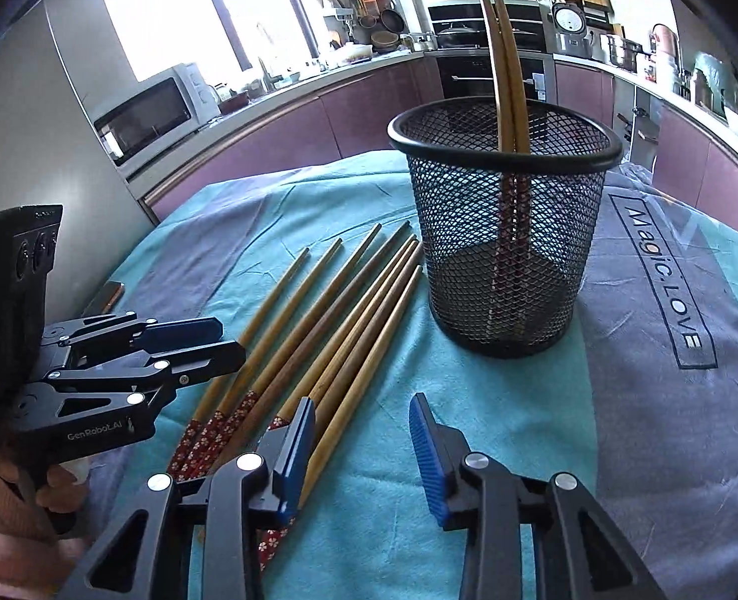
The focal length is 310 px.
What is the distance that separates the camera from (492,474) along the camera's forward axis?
66 mm

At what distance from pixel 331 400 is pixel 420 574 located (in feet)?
0.298

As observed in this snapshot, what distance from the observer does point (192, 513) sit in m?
0.055

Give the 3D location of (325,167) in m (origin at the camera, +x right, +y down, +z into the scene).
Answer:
(-0.048, -0.150, 0.324)

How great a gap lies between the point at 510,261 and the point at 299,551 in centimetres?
14.2

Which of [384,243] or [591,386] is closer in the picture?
[591,386]

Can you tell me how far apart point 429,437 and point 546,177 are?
0.086 metres

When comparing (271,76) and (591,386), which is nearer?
(591,386)

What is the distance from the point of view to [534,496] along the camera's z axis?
62 millimetres

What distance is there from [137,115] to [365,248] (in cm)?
84.5

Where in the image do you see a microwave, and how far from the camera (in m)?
(153,108), 0.570 m

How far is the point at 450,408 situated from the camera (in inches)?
4.96

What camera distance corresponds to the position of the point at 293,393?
0.485 ft

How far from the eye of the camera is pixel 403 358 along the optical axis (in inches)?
6.00

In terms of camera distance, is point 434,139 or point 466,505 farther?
point 434,139

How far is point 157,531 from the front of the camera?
1.59 inches

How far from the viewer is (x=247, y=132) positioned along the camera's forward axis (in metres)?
0.688

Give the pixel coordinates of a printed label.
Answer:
[667,283]

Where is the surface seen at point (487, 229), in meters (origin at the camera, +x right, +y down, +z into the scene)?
(0.039, -0.024, 0.094)
